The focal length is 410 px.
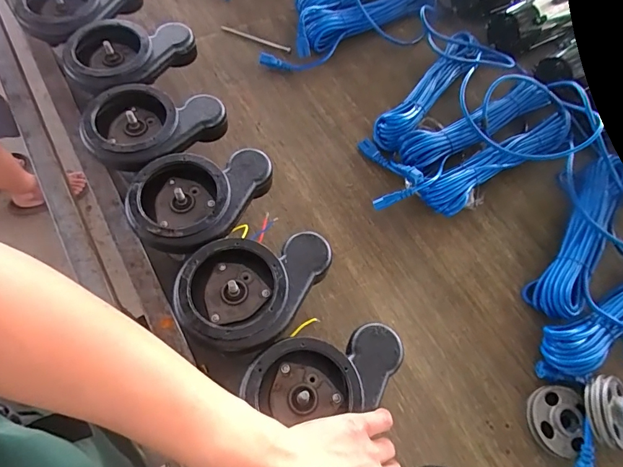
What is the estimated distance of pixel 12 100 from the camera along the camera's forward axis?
2.323 ft

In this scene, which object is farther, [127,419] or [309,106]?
[309,106]

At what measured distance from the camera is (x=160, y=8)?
0.894 m

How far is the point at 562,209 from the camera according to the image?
0.747 m

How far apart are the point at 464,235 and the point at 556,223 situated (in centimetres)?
18.6

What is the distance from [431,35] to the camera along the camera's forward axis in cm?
88.4

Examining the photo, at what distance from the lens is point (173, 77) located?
2.558ft

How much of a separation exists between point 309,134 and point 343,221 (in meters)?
0.197

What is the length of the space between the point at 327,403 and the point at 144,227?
0.865ft

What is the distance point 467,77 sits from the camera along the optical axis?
772 mm

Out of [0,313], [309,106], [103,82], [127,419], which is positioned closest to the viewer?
[0,313]

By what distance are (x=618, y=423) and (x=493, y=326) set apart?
18.6cm

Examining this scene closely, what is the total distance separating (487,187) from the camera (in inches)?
28.97

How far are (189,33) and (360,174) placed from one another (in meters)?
0.351

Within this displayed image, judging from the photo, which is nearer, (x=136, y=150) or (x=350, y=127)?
(x=136, y=150)

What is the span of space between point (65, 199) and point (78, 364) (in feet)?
1.648

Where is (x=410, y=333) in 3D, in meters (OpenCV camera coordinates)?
(0.148, 0.150, 0.607)

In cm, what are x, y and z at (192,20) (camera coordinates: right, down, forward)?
(-27.3, -48.8, 92.9)

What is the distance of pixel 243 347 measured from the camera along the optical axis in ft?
1.294

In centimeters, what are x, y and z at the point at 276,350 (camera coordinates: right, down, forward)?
(-3.4, 11.3, 39.2)

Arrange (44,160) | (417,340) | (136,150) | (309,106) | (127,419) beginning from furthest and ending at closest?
(309,106), (44,160), (417,340), (136,150), (127,419)

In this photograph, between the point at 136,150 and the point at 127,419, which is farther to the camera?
the point at 136,150

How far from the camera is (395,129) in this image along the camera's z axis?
0.735 metres
